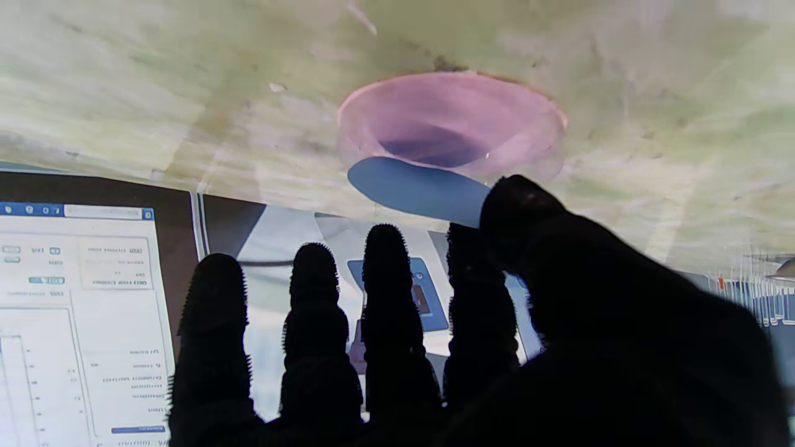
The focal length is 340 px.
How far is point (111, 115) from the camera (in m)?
0.157
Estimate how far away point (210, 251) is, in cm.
38.3
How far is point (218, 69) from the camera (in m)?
0.109
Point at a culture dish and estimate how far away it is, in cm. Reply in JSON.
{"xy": [453, 121], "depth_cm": 12.7}
